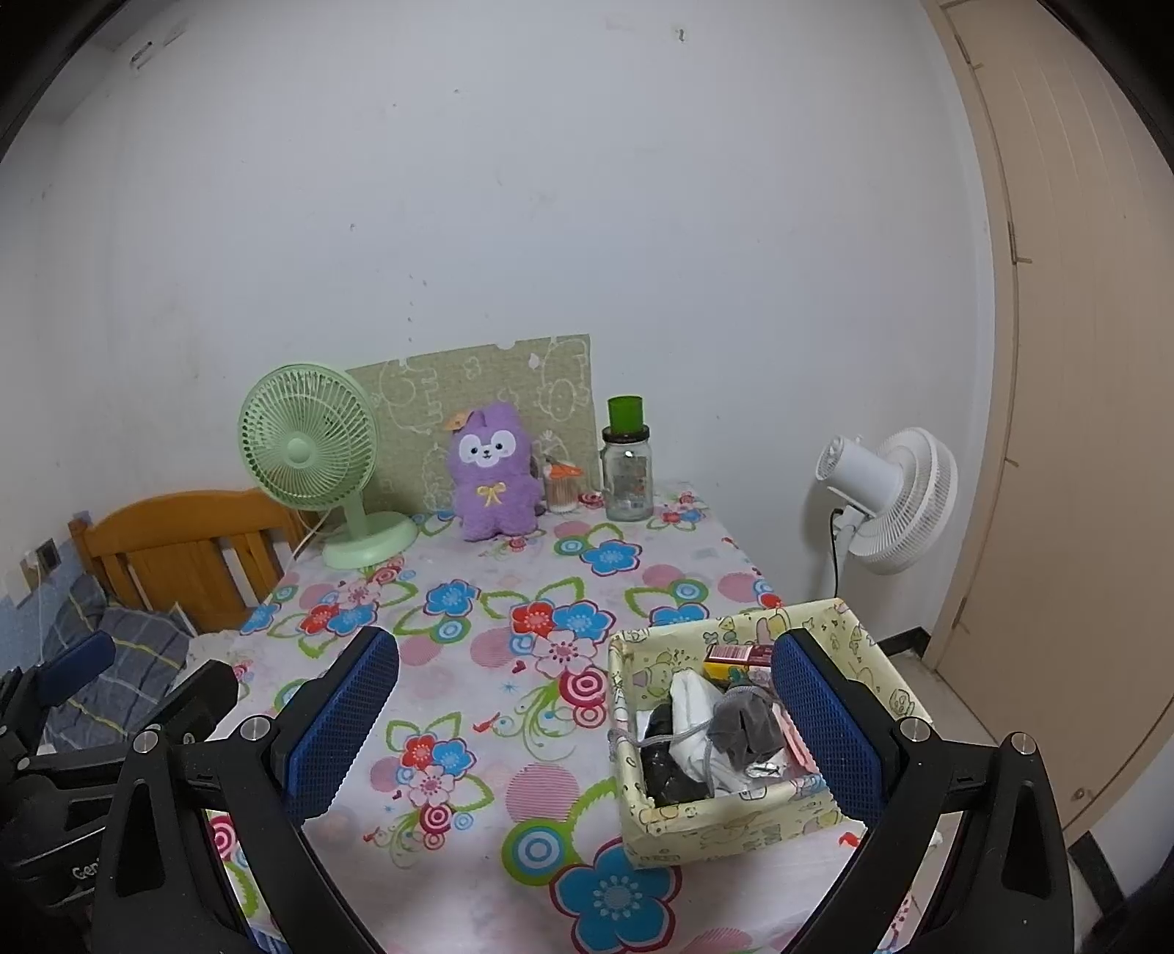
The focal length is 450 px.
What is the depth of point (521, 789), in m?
0.302
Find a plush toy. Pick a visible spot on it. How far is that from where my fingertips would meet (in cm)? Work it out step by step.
Where the fingertips would meet: at (587, 627), depth ≈ 12.9 cm
Plush toy: at (495, 494), depth ≈ 68.0 cm
Ahead = object depth - fingertip depth = 68.0 - 12.9 = 55.1 cm
Right of the fingertips ≈ -13.4 cm
Down from the fingertips ≈ -4.9 cm
Total distance = √(ahead² + right² + down²) = √(55.1² + (-13.4)² + (-4.9)²) = 56.9 cm
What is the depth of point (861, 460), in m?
0.688
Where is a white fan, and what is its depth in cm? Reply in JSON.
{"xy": [899, 488], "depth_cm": 67.7}
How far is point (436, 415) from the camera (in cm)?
75.8
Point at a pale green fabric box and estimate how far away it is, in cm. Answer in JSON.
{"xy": [723, 826], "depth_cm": 18.7}
